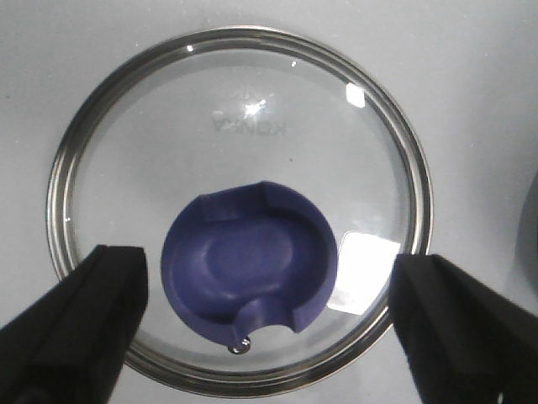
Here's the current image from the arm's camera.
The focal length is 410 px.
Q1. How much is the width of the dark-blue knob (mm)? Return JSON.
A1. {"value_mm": 62}

